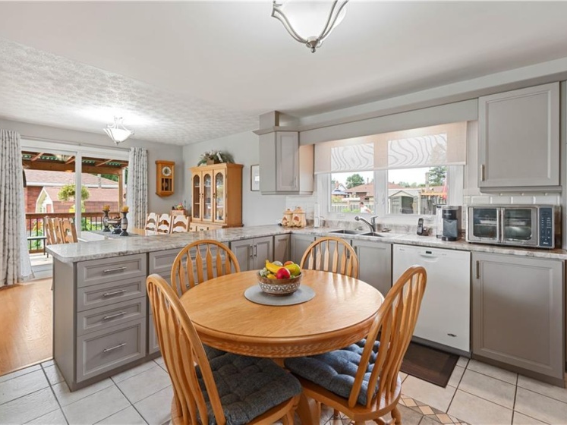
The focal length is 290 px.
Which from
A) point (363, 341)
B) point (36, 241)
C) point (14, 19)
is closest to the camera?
point (363, 341)

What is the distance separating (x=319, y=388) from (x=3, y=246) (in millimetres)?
5106

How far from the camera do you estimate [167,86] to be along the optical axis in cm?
293

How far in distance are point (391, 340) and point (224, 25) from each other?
6.66 feet

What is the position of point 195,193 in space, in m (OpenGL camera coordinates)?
(-1.67, 0.35, -5.66)

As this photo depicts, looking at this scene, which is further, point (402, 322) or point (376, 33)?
point (376, 33)

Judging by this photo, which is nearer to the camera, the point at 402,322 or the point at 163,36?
the point at 402,322

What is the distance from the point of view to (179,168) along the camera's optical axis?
6340mm

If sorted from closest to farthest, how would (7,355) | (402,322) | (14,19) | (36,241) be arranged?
(402,322), (14,19), (7,355), (36,241)

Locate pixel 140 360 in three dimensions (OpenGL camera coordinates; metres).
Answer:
(-1.10, -1.14, -2.30)

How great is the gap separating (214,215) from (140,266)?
117 inches

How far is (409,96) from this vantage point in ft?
10.1

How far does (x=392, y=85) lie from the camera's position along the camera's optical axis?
2.87m

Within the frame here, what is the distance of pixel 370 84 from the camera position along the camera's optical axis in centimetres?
286

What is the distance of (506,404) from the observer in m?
1.79

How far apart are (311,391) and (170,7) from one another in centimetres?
215

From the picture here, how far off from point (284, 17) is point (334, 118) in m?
2.35

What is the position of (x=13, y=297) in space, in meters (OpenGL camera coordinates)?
(-3.40, -1.08, -3.81)

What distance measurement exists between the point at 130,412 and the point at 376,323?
167cm

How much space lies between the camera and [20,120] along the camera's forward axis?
4390mm

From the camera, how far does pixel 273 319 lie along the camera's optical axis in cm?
128

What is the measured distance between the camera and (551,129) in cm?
213

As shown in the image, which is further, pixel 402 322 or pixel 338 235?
pixel 338 235
